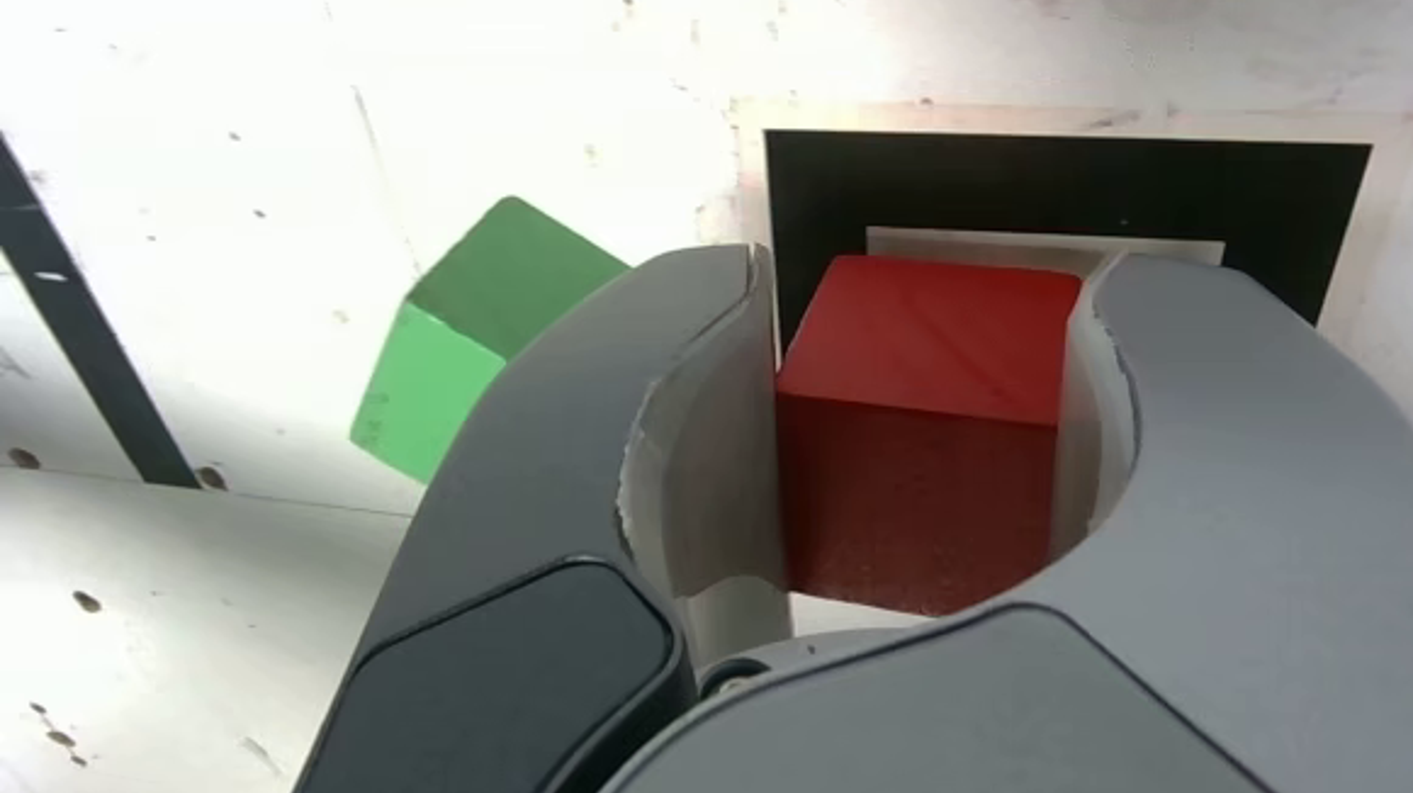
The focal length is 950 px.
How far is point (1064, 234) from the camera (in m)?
0.17
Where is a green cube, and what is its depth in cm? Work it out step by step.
Location: (521, 268)
Opposite edges: (361, 445), (565, 229)
Size in the image = sqrt((565 - 361)^2 + (445 - 229)^2) = 297 px
Physical size: about 5.5 cm
Depth = focal length * physical size / size in the image = 950 * 5.5 / 297 = 17.6 cm
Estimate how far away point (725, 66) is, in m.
0.16
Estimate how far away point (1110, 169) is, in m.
0.16
